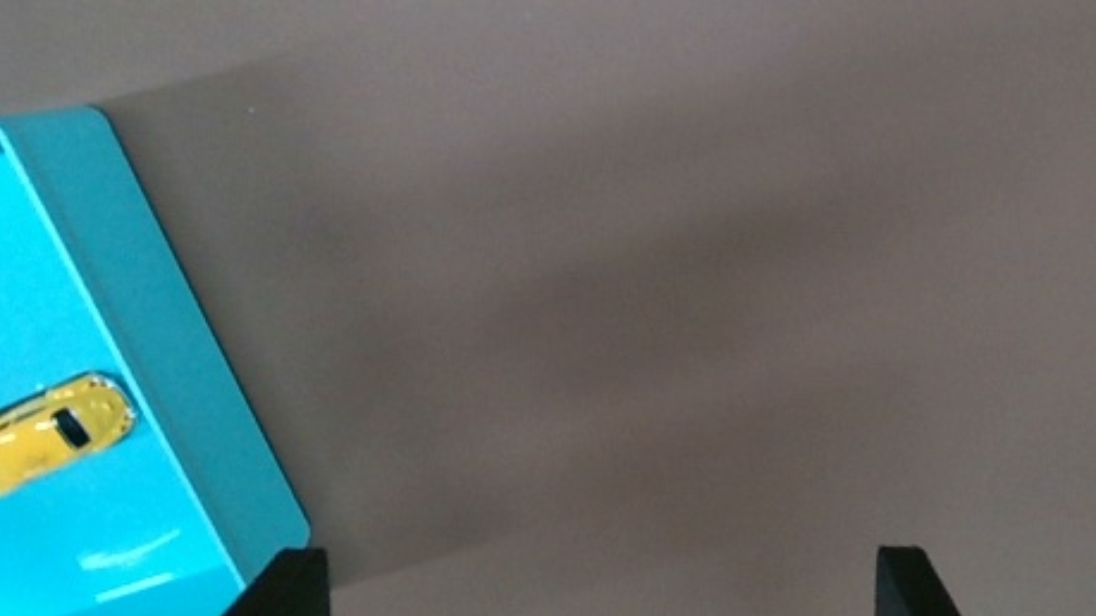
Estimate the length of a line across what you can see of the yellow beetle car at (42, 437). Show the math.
Physical size ~ 4.4 cm
Endpoints: (25, 403), (58, 469)
Size in pixels = sqrt((58 - 25)**2 + (469 - 403)**2) = 74 px
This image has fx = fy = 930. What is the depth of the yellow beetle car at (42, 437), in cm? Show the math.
Depth = focal length * physical size / size in pixels = 930 * 4.4 / 74 = 55.3 cm
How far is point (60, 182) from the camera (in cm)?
45.2
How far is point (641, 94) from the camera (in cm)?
53.3
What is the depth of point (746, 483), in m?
0.609
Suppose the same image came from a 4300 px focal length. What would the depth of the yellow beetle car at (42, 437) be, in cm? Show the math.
Depth = focal length * physical size / size in pixels = 4300 * 4.4 / 74 = 255.7 cm
